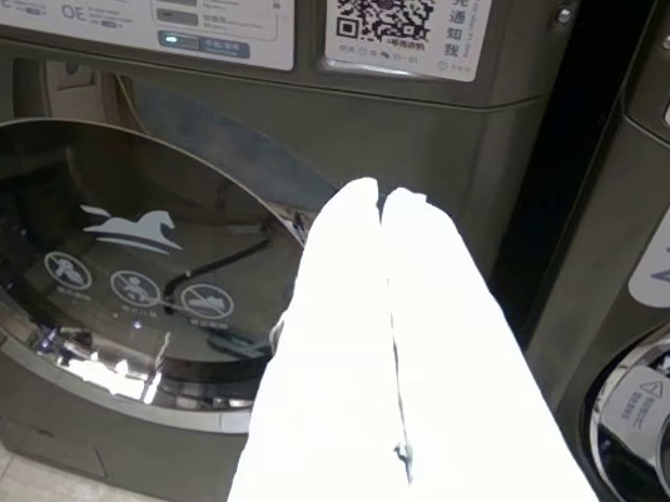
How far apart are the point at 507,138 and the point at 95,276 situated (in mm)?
448

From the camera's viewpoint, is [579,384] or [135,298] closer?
[579,384]

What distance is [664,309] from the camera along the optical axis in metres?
0.661

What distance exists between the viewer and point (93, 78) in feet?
2.008

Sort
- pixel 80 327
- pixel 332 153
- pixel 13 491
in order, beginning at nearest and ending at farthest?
pixel 332 153 → pixel 80 327 → pixel 13 491

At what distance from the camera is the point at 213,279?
79.2cm

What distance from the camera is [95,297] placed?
2.809 ft

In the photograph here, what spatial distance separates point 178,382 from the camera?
951 mm

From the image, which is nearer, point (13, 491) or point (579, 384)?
point (579, 384)

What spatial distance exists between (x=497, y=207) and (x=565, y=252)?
0.078 m

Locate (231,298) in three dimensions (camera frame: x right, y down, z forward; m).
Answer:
(-0.103, 0.046, 0.809)

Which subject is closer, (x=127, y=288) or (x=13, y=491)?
(x=127, y=288)

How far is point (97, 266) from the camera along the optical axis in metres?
0.813

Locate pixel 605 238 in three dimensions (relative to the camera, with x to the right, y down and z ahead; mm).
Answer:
(206, -10, 638)

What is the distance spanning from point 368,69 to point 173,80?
141 mm

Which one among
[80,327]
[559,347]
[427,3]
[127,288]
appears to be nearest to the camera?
[427,3]

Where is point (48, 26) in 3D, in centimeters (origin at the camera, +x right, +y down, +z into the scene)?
(-19.9, -15.5, 56.6)

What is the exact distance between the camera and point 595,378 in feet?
2.497

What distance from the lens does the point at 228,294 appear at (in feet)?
2.641

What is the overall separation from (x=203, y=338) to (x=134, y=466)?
0.399 metres

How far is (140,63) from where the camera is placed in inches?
22.61

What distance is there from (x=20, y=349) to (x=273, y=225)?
0.416m

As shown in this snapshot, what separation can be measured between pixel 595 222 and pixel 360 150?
0.621ft
